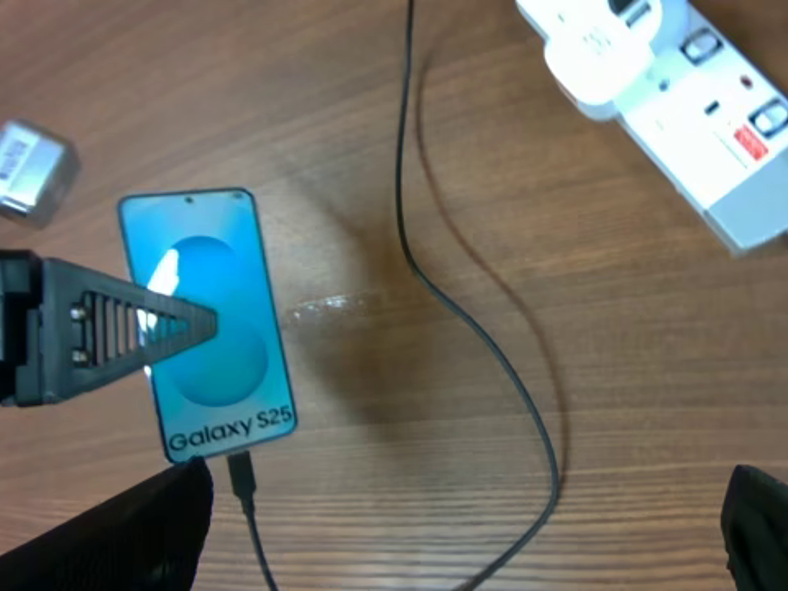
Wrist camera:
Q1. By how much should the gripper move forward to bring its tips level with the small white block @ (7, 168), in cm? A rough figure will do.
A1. Approximately 18cm.

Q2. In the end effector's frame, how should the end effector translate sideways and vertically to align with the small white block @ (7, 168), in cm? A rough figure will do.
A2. Left: 22cm, then up: 2cm.

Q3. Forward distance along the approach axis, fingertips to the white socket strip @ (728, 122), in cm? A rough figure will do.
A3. Approximately 21cm.

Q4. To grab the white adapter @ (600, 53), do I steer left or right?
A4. Right.

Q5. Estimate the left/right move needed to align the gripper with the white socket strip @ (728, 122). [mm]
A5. Right: 133mm.

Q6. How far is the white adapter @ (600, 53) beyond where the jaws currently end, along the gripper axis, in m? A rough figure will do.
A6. Approximately 0.22m.

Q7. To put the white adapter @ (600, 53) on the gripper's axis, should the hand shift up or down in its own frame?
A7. Up.

